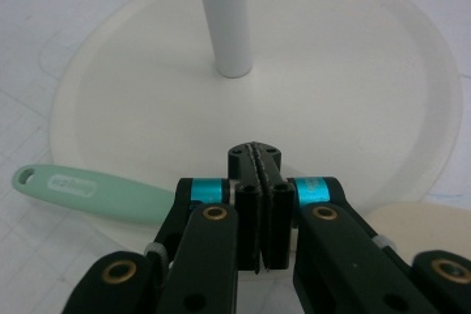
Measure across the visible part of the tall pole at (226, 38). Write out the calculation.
True span ≈ 1.8 cm
Edges: (211, 40), (249, 36)
Apparent span = √((249 − 211)² + (40 − 36)²) = 38 px
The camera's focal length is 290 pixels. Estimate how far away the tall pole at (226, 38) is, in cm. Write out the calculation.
Distance = focal length × true span / apparent span = 290 × 1.8 / 38 = 13.7 cm
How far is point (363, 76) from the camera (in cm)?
14.0
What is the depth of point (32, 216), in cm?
14.0
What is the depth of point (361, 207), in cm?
10.6
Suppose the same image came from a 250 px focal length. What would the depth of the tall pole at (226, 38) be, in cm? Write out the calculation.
Distance = focal length × true span / apparent span = 250 × 1.8 / 38 = 11.8 cm
